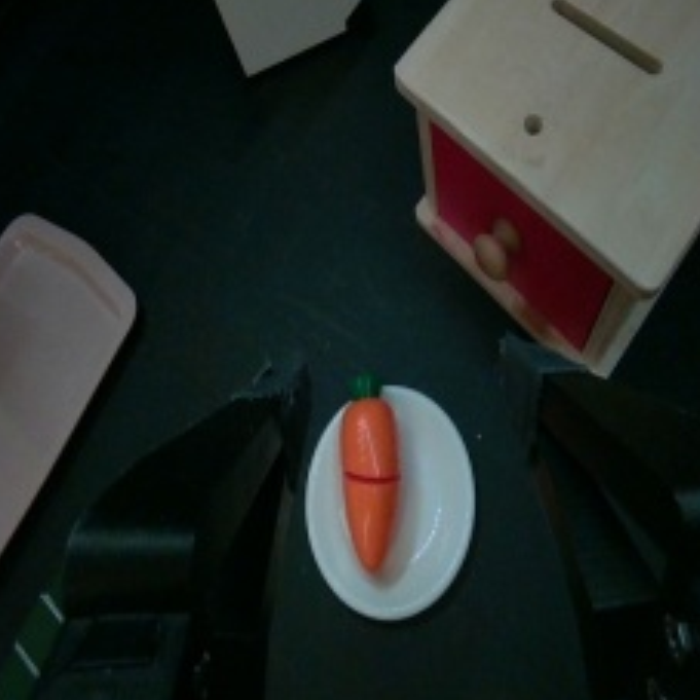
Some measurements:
> Does the carrot measure narrower than 6cm?
yep
> The small knob-like handle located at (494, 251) doesn't move. Which way, right or left, does the carrot need to travel in the image to reach it?
right
> what sideways direction should the drawer located at (550, 275) move in to be centred in the image horizontally?
left
> Vertically in the frame, which direction is the small knob-like handle from the carrot: down or up?
up
